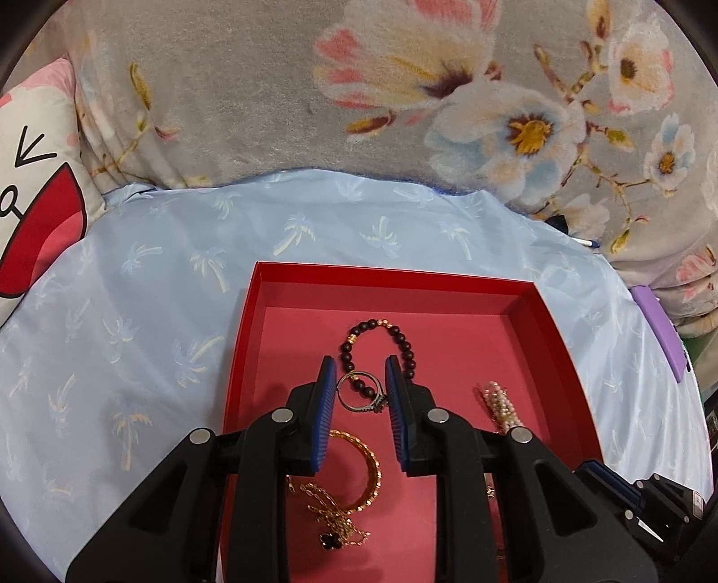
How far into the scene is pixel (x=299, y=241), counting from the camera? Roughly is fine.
approximately 25 cm
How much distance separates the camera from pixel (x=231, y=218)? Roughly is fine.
approximately 26 cm
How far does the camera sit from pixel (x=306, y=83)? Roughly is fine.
approximately 22 cm
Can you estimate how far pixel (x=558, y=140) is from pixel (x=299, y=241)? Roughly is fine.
approximately 35 cm
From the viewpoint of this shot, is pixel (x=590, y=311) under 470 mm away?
yes
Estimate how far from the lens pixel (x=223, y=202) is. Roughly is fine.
approximately 28 cm
